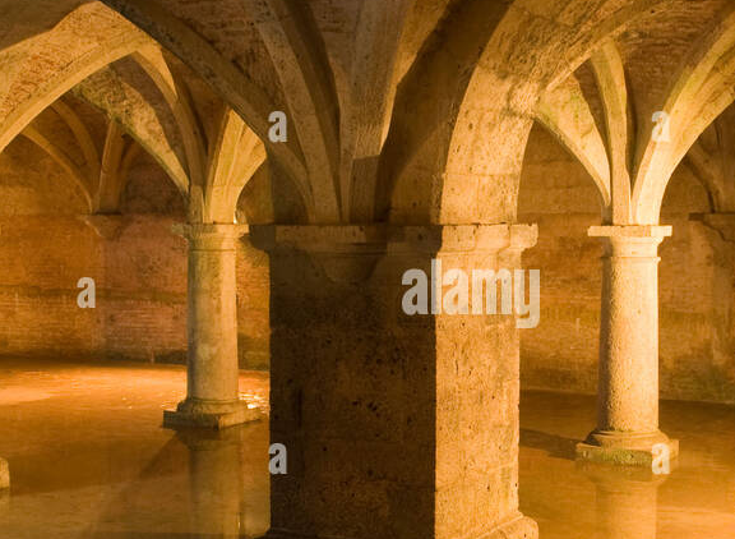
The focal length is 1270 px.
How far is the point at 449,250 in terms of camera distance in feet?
24.9

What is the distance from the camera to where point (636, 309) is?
11635 millimetres

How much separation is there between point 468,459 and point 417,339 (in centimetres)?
86

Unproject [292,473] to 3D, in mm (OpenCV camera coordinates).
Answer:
(-457, 1255, 7837)

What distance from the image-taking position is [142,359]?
2081cm

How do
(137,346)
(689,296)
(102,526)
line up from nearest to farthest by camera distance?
(102,526)
(689,296)
(137,346)

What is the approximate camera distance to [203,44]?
8054 millimetres

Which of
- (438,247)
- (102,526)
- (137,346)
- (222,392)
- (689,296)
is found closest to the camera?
(438,247)

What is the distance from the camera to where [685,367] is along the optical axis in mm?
16370

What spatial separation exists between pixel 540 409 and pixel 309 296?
8140 millimetres

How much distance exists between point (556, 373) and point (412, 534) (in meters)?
9.89

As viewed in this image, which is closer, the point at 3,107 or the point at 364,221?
the point at 364,221

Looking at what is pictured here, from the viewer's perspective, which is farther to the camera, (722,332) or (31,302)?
(31,302)

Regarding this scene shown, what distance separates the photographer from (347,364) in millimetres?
7693

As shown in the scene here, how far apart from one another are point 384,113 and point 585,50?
1.63 metres

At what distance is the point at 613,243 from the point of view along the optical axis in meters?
11.6

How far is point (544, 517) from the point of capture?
31.4ft

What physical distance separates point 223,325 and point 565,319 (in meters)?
5.24

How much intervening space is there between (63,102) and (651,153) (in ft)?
33.3

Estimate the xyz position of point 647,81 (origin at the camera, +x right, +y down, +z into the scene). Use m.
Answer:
(2.49, -1.67, 11.29)

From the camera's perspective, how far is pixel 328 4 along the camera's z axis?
726 centimetres

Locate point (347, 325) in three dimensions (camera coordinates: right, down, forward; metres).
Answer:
(-0.12, 0.34, 7.71)

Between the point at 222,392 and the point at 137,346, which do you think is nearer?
the point at 222,392
